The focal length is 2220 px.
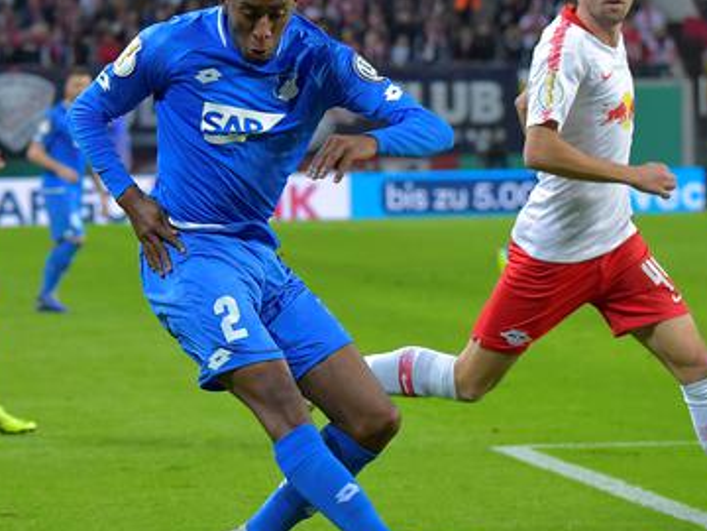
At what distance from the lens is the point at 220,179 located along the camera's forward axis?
7069 mm

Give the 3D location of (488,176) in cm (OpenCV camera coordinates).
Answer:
(250, -166, 4131)

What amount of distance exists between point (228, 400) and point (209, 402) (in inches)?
5.2

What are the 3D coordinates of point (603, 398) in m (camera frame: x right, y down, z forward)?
(1.57, 0.83, 13.93)

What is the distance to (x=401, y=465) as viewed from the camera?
1086cm

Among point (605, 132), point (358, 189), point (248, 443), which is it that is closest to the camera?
point (605, 132)

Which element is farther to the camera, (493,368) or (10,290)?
(10,290)

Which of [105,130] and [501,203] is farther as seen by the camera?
[501,203]

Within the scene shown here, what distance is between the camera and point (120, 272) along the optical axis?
2661cm

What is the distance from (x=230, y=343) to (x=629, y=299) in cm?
214

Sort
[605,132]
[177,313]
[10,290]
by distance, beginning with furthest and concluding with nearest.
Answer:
[10,290], [605,132], [177,313]

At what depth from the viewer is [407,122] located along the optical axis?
280 inches

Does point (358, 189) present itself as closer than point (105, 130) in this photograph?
No

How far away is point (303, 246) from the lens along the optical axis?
102 feet

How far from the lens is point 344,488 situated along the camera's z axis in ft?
21.7

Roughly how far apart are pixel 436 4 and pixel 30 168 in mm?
9075

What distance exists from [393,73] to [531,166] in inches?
1300

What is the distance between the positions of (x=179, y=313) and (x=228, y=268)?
210 millimetres

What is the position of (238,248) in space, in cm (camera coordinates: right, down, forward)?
(-37, -5, 707)

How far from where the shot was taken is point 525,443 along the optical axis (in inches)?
462

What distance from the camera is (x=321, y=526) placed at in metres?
8.99

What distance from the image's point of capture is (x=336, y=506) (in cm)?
660

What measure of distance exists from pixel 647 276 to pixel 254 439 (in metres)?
4.00
